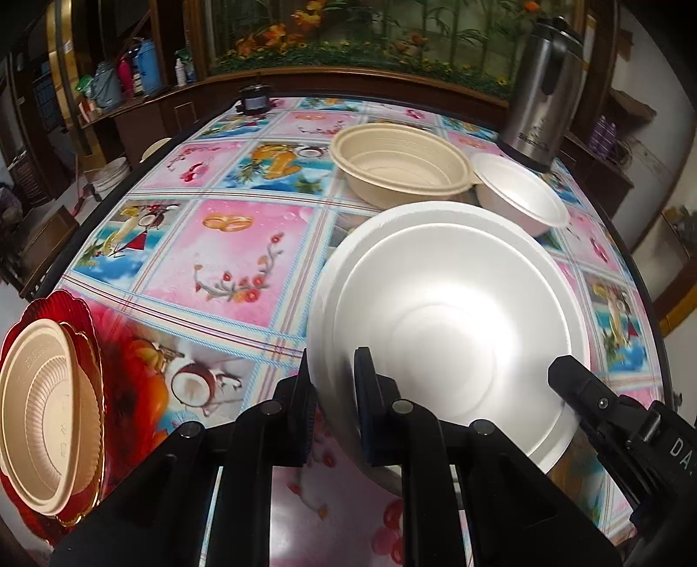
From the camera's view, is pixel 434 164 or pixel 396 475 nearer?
pixel 396 475

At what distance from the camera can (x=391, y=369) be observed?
0.144m

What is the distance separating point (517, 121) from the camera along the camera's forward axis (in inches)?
12.80

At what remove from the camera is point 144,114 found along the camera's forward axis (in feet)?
3.054

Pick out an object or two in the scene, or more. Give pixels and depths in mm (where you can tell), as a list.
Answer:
- flowered tablecloth [244,244]: 219 mm
- red scalloped plate [52,314]

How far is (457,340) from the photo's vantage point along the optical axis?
0.153 meters

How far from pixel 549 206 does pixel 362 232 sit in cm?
26.1

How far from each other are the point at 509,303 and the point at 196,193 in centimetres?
31.7

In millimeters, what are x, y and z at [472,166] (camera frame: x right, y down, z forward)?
(141, -122, 230)

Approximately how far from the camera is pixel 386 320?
0.151 m

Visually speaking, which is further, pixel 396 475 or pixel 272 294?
pixel 272 294

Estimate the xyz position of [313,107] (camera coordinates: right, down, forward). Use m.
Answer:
(-0.043, -0.355, 0.449)

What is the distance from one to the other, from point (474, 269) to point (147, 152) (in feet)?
3.766

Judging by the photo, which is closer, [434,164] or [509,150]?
[434,164]

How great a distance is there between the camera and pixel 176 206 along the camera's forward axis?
0.836 feet

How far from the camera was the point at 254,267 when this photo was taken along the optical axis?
205 millimetres

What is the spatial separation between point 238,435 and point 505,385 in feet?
0.478

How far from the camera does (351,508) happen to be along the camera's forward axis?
0.354 feet
